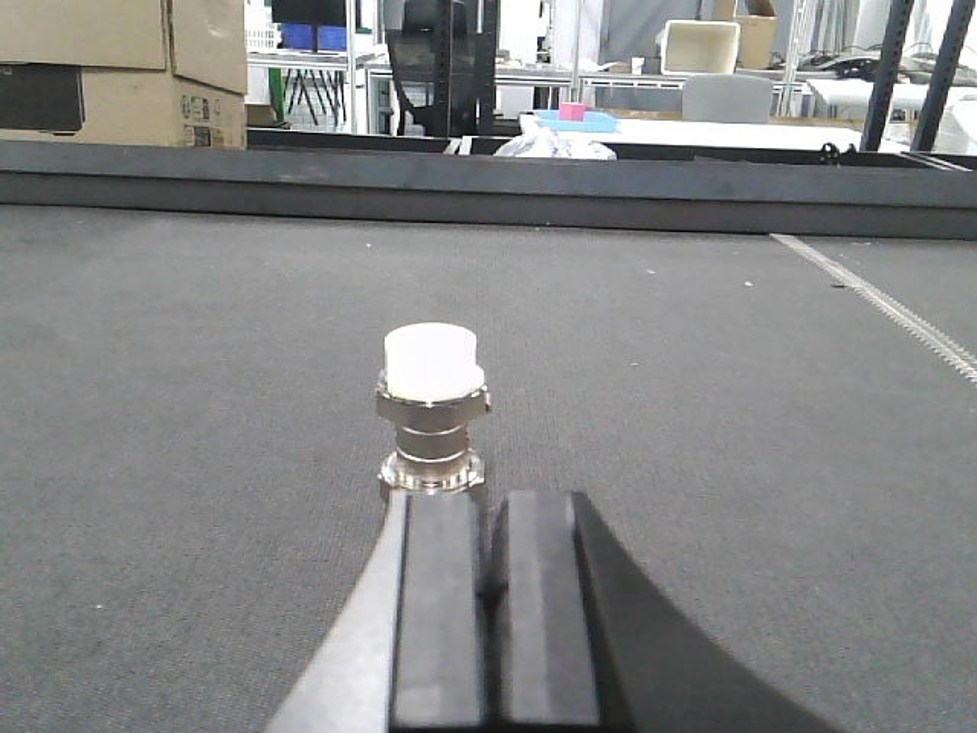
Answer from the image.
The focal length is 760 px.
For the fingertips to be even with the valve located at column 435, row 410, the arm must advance 196 mm.
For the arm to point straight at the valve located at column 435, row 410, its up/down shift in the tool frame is 74 mm down.
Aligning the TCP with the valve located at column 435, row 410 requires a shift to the left.
